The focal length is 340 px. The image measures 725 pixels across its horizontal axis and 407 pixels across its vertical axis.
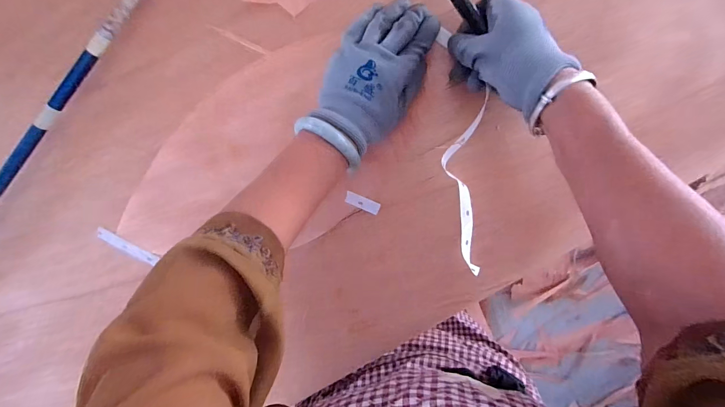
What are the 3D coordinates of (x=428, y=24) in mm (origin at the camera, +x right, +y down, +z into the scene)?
(65, -178, 339)

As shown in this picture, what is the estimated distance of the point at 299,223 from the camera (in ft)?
0.945

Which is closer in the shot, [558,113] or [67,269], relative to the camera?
[558,113]

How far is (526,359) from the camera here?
1263 millimetres

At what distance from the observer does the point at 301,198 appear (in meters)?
0.285

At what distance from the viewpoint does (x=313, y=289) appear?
1.315 feet

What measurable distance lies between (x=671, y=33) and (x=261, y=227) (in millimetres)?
446

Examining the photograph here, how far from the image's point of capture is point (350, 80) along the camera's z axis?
1.042 ft

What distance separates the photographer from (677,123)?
0.364 metres

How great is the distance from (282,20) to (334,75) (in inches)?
3.71

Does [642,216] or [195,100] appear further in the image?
[195,100]

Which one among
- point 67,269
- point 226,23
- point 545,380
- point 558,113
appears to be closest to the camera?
point 558,113

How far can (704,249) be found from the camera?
0.688 ft

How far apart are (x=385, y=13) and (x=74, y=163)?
1.265 feet

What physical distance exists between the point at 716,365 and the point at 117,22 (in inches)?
21.38

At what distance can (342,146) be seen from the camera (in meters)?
0.307

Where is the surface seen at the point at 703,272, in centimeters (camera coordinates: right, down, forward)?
(20.8, 4.2, 20.9)

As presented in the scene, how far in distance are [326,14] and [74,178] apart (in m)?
0.345

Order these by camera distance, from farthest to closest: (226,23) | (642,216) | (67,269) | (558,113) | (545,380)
1. (545,380)
2. (67,269)
3. (226,23)
4. (558,113)
5. (642,216)

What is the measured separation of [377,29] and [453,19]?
0.274ft

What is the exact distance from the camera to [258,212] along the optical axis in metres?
0.260

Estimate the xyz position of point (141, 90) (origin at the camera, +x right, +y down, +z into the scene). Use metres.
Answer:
(-0.240, -0.123, 0.372)

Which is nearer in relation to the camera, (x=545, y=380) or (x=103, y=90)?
(x=103, y=90)
